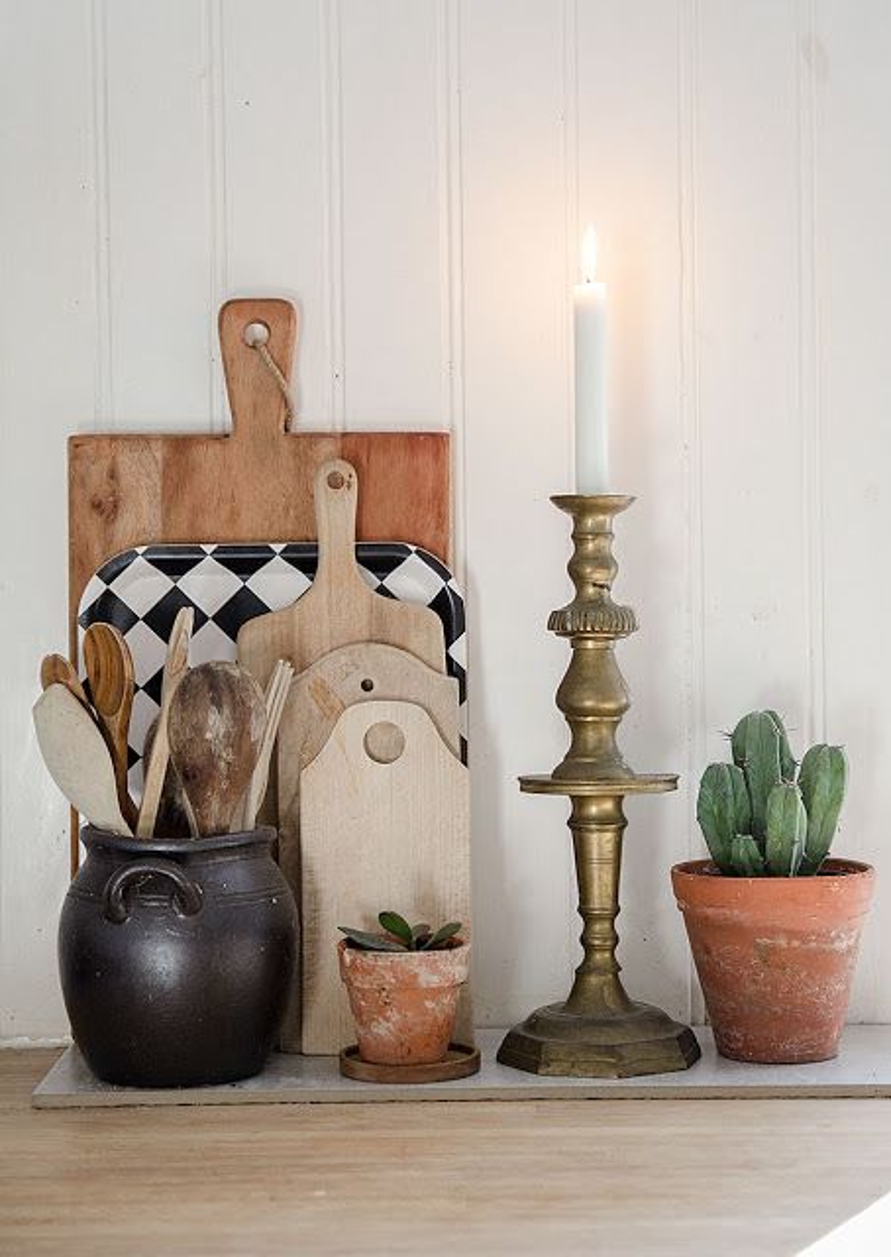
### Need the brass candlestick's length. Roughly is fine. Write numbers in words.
thirty-nine centimetres

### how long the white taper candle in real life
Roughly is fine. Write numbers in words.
eighteen centimetres

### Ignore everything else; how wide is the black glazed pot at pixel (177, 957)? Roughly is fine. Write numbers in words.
sixteen centimetres

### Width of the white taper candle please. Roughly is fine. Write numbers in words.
two centimetres

